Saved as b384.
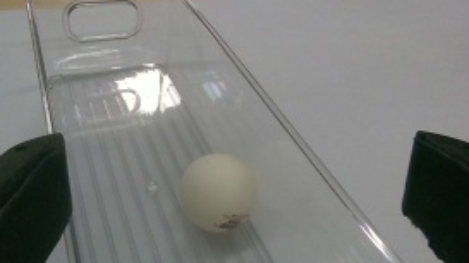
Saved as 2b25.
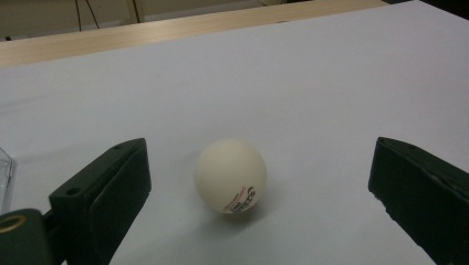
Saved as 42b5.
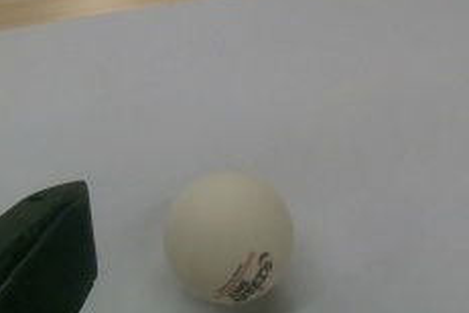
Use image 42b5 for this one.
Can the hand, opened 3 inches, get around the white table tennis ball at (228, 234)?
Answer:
yes
